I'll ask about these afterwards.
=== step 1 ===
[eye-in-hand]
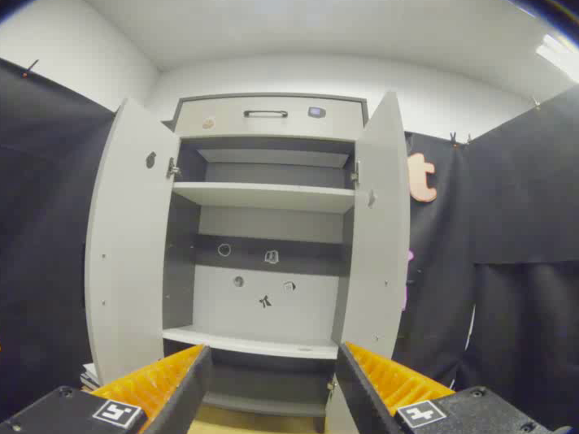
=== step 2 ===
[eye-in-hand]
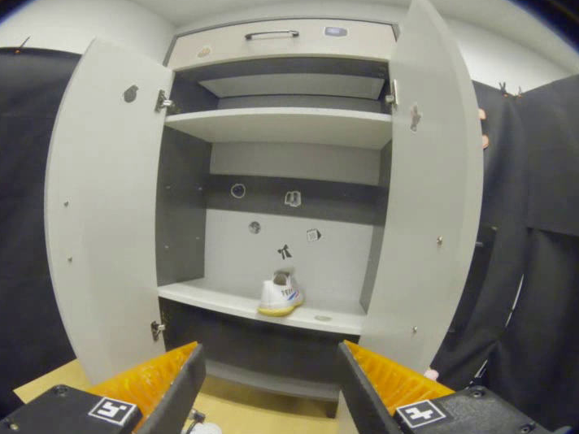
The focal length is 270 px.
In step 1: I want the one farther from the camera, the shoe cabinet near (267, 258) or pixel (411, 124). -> pixel (411, 124)
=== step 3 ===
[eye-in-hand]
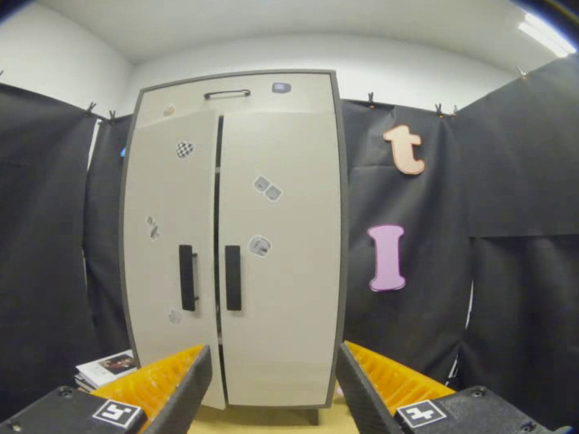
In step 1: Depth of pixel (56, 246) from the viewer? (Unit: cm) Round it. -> 74 cm
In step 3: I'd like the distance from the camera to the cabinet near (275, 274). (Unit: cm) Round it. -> 51 cm
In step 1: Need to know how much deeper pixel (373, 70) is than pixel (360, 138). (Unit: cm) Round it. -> 102 cm
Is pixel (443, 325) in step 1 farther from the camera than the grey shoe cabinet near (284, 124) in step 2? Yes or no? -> yes
